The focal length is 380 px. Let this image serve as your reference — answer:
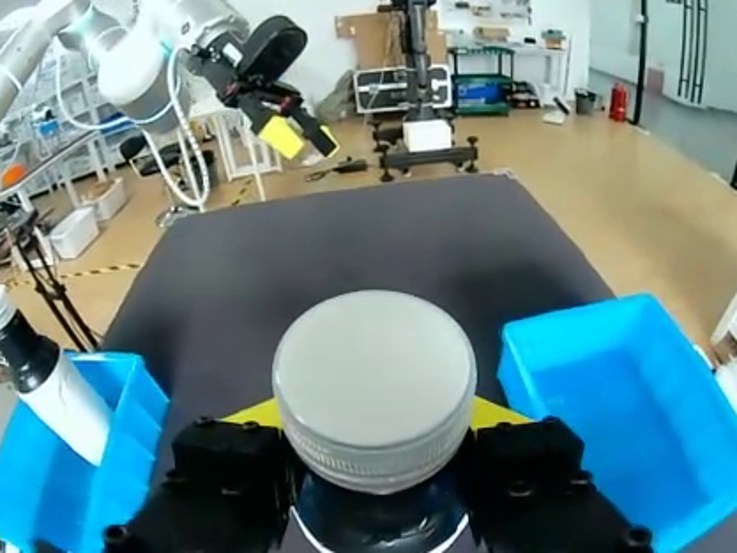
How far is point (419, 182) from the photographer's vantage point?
2.221ft

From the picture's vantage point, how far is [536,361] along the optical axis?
1.040ft

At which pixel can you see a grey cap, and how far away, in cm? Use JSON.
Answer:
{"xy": [377, 387], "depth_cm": 7.3}

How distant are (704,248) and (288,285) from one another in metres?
2.226

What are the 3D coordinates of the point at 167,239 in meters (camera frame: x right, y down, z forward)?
(-0.373, -0.064, 0.618)

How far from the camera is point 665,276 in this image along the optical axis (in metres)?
1.396

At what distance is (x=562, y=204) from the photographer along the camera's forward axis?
6.534 feet

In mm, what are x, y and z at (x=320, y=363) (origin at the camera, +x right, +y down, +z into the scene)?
(-10, 18, 78)

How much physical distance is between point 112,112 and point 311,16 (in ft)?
8.383

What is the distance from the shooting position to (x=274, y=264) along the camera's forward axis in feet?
1.724

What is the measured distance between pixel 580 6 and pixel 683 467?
5068 mm

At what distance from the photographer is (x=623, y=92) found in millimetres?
2953

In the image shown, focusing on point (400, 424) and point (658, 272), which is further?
point (658, 272)

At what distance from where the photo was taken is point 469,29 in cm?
340.2

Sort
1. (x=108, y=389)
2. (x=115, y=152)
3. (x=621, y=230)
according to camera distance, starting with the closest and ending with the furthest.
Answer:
(x=108, y=389) < (x=621, y=230) < (x=115, y=152)

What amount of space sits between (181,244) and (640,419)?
0.693 meters

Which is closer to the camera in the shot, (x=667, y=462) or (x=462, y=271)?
(x=667, y=462)

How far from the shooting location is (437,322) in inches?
3.27
